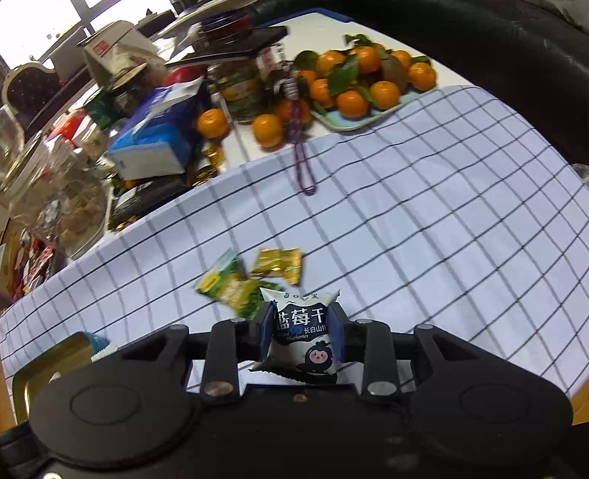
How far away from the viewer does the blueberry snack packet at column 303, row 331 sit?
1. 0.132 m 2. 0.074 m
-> 1
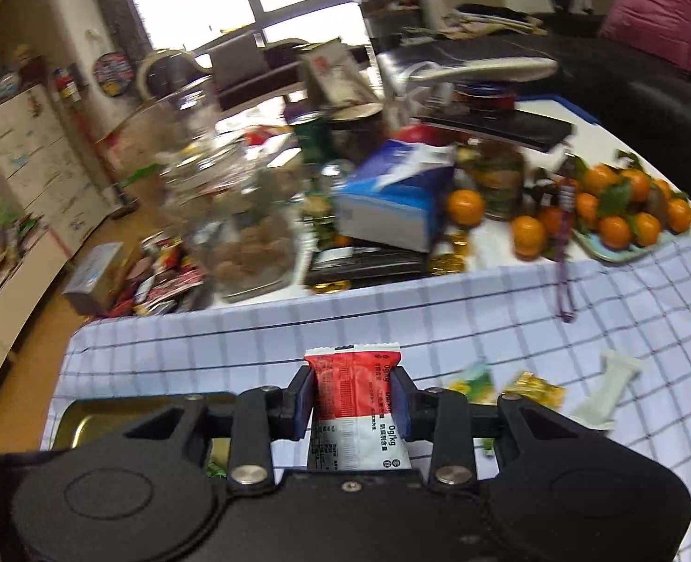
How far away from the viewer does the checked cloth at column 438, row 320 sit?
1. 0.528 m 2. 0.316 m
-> 2
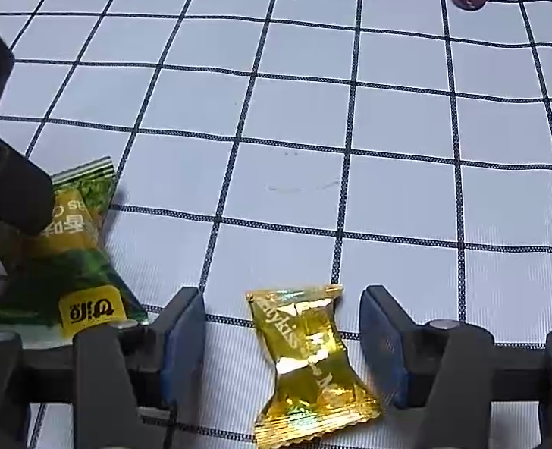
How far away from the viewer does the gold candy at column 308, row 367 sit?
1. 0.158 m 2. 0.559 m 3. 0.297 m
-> 1
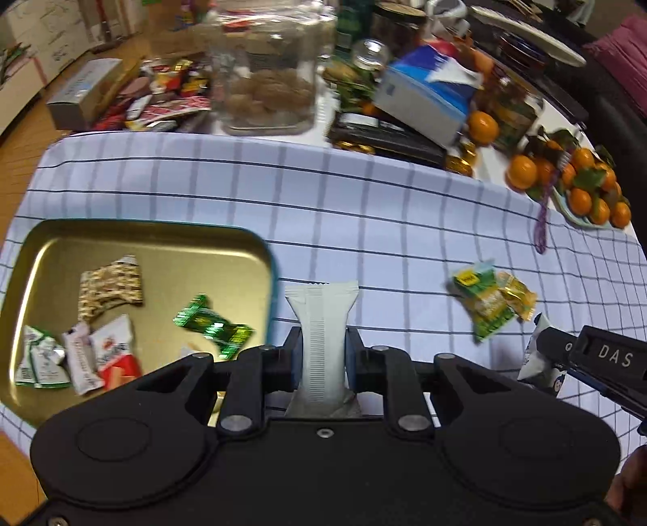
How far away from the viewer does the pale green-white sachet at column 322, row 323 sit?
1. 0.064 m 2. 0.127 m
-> 2
